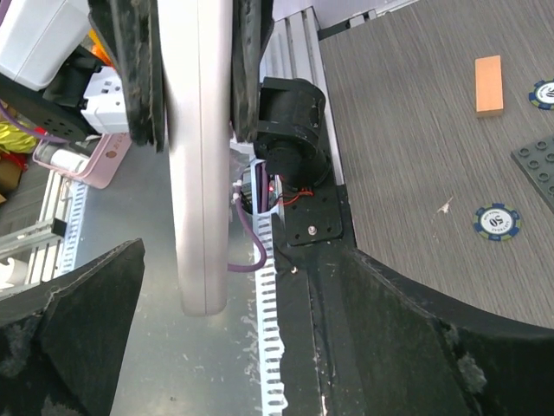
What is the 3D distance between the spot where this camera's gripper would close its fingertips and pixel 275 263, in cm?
32.2

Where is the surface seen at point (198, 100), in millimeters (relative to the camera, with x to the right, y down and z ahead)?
(-20, -27, 91)

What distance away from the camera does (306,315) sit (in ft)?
1.396

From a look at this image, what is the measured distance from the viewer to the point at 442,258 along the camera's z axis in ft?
1.314

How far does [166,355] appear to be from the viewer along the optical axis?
47.5 centimetres

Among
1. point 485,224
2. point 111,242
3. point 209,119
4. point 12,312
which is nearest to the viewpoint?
point 12,312

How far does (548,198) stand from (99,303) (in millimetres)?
417

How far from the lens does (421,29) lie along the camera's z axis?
20.72 inches

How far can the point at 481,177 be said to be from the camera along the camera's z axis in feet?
1.375

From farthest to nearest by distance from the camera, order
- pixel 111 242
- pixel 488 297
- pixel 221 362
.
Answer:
pixel 111 242
pixel 221 362
pixel 488 297

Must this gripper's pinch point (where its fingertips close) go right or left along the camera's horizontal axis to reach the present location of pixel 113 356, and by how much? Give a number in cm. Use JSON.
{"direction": "left", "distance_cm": 3.7}

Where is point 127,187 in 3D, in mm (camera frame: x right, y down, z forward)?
(-262, -36, 635)

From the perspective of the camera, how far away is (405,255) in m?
0.417

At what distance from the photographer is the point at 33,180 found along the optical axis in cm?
228.4

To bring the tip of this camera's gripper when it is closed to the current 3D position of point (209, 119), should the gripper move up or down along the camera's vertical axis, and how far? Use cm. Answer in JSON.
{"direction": "up", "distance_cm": 4.0}

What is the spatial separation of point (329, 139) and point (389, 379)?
0.437 meters

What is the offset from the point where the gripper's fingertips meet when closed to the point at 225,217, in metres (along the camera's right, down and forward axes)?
(0.000, -0.014, -0.036)

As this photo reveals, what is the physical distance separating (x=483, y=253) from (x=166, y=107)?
1.257 ft

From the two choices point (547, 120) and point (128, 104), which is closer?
point (128, 104)

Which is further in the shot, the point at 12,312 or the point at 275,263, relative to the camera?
the point at 275,263

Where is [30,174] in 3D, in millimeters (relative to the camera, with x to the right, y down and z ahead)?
(-1623, -220, 2327)

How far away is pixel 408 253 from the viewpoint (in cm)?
41.6

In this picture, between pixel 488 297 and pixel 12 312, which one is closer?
pixel 12 312

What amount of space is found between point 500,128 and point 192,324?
432 mm

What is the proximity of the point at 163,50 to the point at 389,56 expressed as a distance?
0.510 meters

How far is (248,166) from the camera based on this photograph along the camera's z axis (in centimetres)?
54.8

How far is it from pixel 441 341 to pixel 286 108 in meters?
0.325
